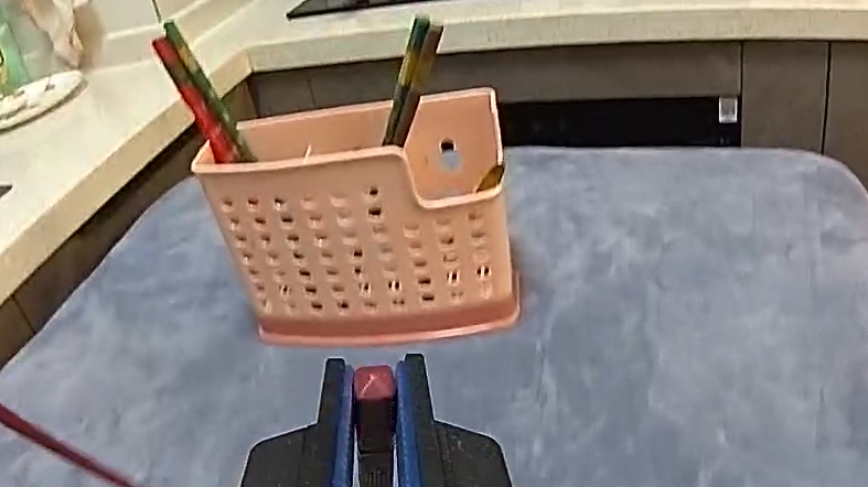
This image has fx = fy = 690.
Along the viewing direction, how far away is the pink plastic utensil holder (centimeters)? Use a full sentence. The depth at the pink plastic utensil holder is 41.9 centimetres.
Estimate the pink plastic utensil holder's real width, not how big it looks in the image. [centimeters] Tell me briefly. The pink plastic utensil holder measures 18.1 centimetres across.
